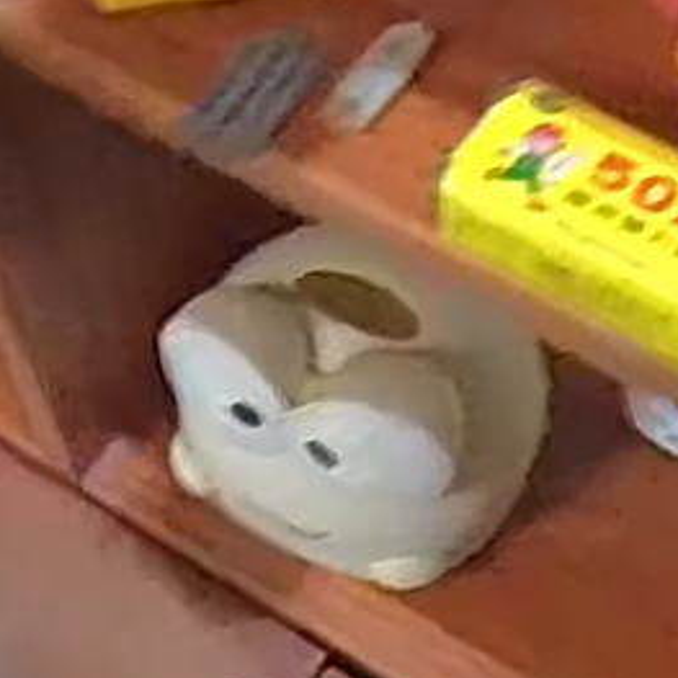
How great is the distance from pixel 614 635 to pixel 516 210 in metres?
0.442

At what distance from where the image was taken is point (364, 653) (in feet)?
2.382

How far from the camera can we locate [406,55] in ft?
1.311

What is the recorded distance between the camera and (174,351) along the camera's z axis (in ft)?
2.194

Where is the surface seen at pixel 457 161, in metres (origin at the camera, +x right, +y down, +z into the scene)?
(0.028, -0.041, 0.364)

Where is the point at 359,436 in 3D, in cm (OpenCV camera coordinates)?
(0.9, 4.1, 64.5)

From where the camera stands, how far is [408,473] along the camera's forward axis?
0.646m

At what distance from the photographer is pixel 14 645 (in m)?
1.401

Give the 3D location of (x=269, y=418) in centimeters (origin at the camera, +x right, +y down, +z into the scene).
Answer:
(-2.9, 3.4, 65.1)

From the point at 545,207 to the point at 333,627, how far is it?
415mm

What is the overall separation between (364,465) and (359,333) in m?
0.055

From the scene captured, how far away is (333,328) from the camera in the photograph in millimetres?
658

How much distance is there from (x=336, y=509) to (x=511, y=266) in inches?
12.83

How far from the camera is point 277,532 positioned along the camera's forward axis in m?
0.735

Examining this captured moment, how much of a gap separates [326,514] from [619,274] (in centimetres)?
35.3

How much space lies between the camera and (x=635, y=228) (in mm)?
349

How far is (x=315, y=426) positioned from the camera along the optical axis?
0.650m

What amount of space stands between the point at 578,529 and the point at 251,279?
0.203m
